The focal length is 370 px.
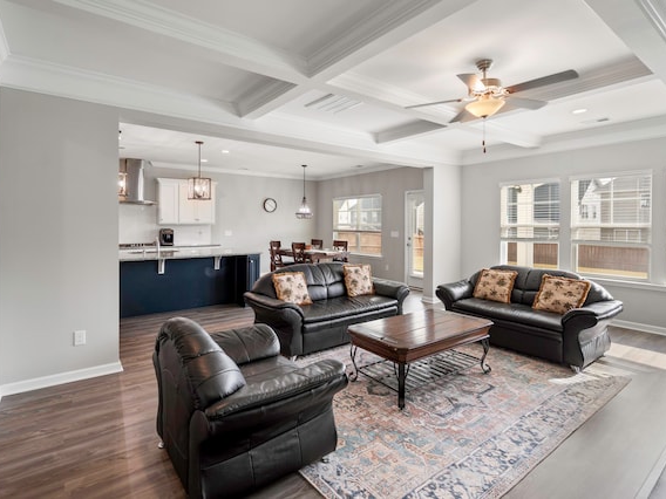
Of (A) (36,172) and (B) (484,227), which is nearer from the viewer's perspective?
(A) (36,172)

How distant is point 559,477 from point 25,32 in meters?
4.63

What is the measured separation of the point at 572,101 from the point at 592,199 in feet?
6.90

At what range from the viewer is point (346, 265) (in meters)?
5.30

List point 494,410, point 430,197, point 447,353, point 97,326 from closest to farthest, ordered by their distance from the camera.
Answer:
1. point 494,410
2. point 97,326
3. point 447,353
4. point 430,197

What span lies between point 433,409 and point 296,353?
153 centimetres

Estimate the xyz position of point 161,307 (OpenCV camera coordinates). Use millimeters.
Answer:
(-2712, 914, 5825)

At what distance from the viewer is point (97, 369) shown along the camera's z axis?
3464 millimetres

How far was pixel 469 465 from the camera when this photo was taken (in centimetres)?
227

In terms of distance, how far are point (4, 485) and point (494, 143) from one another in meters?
7.06

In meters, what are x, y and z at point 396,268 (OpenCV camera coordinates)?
(1.45, 0.44, 8.61)

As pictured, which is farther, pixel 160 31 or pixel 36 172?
pixel 36 172

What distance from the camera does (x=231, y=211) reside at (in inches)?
372

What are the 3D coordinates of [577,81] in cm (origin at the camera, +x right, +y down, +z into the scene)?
(230, -159, 360)

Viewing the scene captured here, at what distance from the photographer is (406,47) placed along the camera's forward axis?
9.74 ft

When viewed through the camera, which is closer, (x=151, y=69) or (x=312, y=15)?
(x=312, y=15)

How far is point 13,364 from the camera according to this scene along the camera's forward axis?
309 centimetres

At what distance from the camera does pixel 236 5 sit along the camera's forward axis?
94.1 inches

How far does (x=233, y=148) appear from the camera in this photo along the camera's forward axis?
686 centimetres

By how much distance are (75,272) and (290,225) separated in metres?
7.36

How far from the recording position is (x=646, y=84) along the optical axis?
380cm

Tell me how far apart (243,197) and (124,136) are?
3853mm

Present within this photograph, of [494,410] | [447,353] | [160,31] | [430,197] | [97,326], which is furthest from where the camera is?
[430,197]
